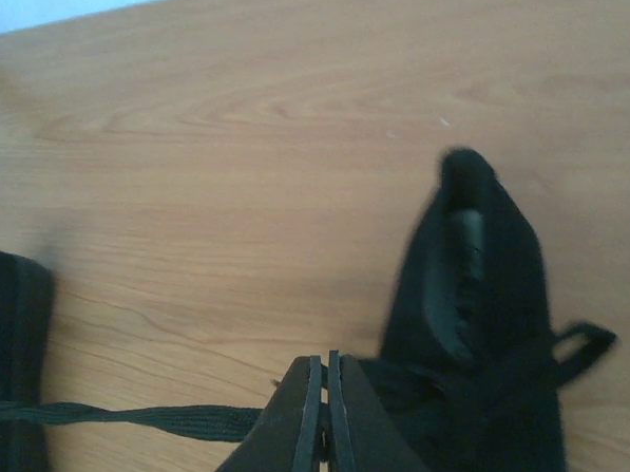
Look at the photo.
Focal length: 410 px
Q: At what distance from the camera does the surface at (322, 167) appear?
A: The camera is 29.0 cm from the surface at (322, 167).
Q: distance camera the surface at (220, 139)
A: Close to 34.1 cm.
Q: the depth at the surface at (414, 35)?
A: Depth: 31.9 cm.
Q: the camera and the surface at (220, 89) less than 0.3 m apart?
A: no
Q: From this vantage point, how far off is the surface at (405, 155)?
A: Looks like 27.1 cm.
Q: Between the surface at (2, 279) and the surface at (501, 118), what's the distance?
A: My estimate is 34.2 cm.
